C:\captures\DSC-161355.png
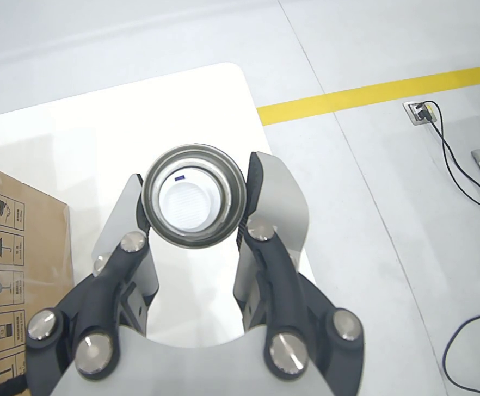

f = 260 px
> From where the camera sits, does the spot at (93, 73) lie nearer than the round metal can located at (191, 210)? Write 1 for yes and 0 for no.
0
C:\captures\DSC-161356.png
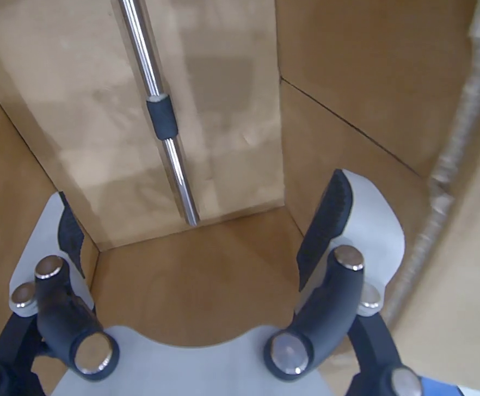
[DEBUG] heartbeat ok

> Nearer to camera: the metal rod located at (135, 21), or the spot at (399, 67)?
It's the spot at (399, 67).
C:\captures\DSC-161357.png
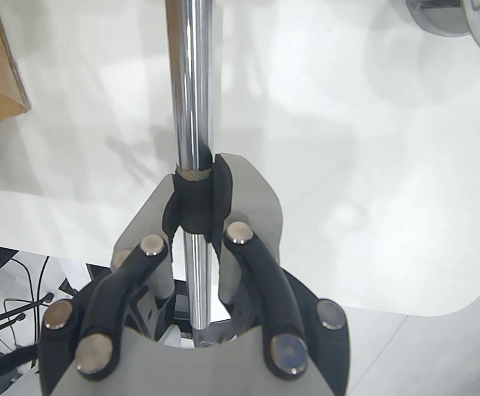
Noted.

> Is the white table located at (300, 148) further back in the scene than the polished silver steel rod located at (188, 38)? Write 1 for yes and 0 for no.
1
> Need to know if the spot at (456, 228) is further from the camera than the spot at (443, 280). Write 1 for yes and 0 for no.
0
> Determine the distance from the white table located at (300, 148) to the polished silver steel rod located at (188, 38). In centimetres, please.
approx 10 centimetres
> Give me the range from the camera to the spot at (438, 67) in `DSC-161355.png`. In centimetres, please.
It's 129 centimetres away.
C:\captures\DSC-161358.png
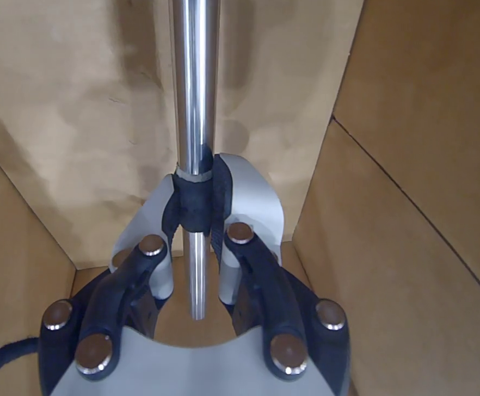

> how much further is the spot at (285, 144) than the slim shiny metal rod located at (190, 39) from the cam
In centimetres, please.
by 11 centimetres
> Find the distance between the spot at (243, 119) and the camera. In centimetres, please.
It's about 16 centimetres away.
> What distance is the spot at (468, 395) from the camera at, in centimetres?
It's roughly 11 centimetres from the lens.
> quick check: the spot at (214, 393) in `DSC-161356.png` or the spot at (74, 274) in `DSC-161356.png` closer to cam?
Closer: the spot at (214, 393) in `DSC-161356.png`
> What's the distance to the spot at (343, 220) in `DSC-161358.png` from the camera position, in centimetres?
Roughly 18 centimetres.
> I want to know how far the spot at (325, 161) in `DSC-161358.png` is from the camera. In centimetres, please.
Looks like 19 centimetres.
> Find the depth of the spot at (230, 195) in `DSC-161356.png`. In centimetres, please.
Estimated at 28 centimetres.
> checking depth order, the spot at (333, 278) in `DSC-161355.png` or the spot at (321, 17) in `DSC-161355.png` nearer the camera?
The spot at (333, 278) in `DSC-161355.png` is the nearer one.
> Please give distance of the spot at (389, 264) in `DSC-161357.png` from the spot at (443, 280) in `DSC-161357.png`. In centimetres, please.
About 4 centimetres apart.
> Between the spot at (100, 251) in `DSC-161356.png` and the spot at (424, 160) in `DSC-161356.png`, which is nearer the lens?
The spot at (424, 160) in `DSC-161356.png` is closer to the camera.
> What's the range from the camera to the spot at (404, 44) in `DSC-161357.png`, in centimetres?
Estimated at 12 centimetres.
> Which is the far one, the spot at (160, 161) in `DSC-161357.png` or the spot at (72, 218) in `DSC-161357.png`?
the spot at (72, 218) in `DSC-161357.png`
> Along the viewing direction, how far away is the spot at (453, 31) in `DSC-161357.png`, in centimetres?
11 centimetres, roughly.
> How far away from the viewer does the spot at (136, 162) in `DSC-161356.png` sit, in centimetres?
It's about 23 centimetres away.
